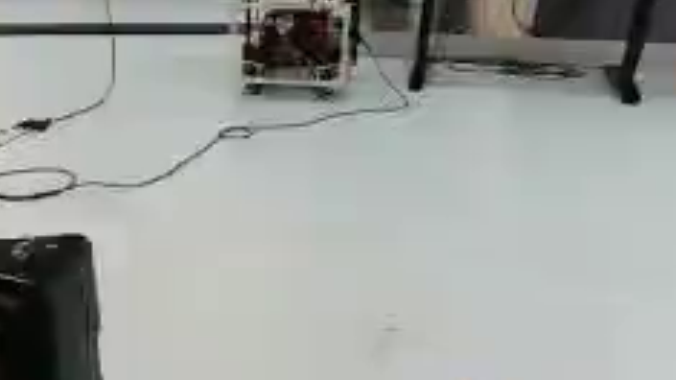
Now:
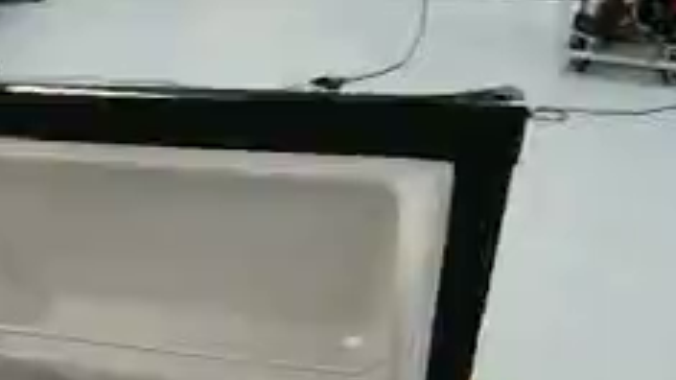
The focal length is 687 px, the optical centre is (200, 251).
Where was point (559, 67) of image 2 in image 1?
[239, 92]
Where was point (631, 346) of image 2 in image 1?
[333, 317]
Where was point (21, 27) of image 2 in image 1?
out of view
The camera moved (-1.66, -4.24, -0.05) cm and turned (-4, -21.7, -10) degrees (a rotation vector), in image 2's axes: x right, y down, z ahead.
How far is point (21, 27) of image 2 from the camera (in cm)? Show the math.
Match in image 1: out of view, so can't triangulate
Estimated depth: about 392.4 cm
